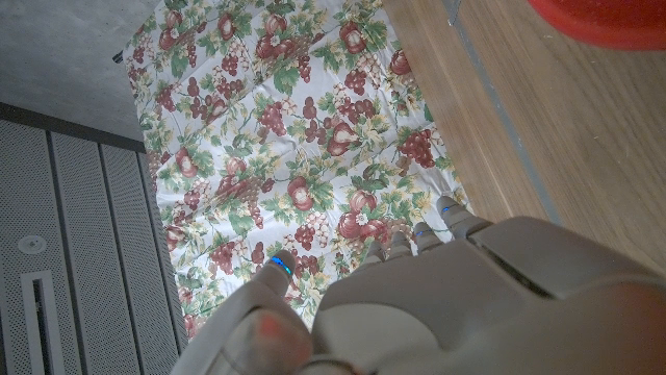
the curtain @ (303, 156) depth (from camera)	65.0 cm
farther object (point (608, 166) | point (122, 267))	Point (122, 267)
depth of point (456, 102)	39.3 cm
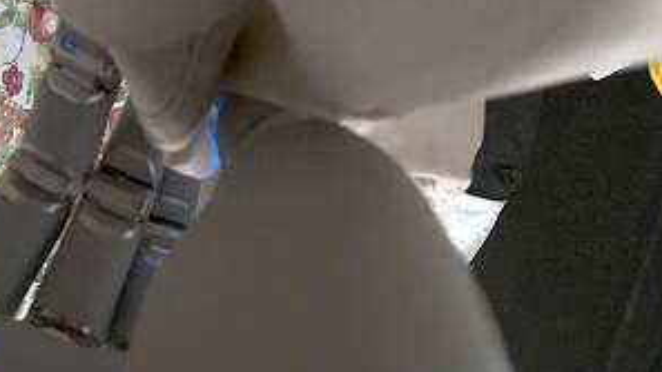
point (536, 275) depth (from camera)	186.9 cm
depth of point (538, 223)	187.9 cm
